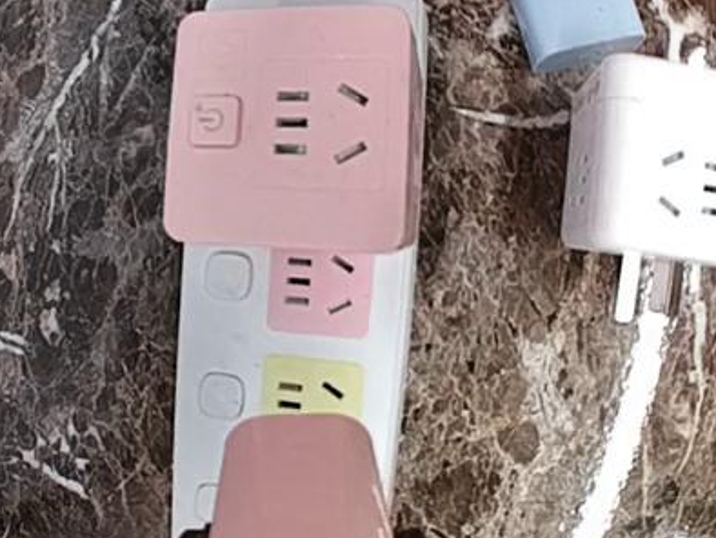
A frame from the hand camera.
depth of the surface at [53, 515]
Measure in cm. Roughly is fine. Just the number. 25
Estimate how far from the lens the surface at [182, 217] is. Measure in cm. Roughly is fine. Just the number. 15
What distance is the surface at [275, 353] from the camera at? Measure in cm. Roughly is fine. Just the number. 20
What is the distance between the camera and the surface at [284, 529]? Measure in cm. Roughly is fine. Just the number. 8
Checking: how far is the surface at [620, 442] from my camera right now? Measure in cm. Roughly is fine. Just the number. 22
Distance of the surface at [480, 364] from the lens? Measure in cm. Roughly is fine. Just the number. 23
